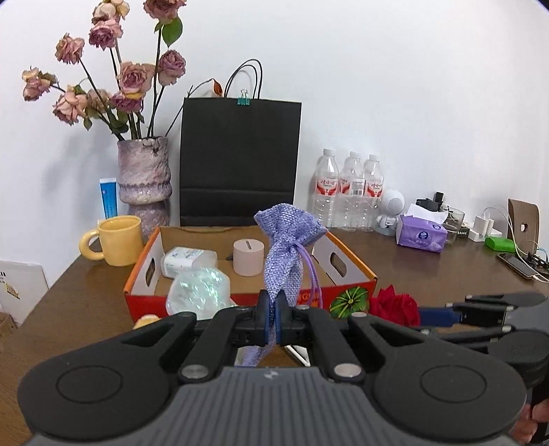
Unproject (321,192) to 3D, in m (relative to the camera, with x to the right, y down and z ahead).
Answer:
(0.121, -0.080, 0.665)

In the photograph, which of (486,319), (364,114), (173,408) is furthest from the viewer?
(364,114)

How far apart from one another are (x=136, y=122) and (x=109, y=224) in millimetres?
223

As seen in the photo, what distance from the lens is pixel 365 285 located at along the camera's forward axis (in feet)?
1.070

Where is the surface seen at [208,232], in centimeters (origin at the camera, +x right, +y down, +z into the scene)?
(-12.5, 1.8, 48.7)

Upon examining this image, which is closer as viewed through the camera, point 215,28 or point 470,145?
point 215,28

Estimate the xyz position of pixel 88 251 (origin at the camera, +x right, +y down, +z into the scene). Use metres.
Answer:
(-0.369, 0.054, 0.418)

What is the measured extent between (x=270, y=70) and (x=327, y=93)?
0.534ft

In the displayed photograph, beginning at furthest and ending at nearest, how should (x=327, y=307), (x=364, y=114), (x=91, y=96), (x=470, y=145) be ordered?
(x=470, y=145) > (x=364, y=114) > (x=91, y=96) > (x=327, y=307)

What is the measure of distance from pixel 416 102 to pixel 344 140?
0.964 feet

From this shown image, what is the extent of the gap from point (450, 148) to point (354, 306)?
29.72 inches

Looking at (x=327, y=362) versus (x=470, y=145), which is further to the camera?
(x=470, y=145)

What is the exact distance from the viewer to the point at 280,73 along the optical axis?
59.5cm

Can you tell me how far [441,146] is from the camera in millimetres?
731

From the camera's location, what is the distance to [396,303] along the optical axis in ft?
0.643

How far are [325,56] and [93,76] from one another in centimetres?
63.9

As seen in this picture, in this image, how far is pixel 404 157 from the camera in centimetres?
72.6

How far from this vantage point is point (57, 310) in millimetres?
288

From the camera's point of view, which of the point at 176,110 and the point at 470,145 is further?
the point at 470,145

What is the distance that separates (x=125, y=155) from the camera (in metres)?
0.487

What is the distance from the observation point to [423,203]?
75.7 cm

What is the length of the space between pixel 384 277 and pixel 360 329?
0.452 m

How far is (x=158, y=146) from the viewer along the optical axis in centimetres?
50.8
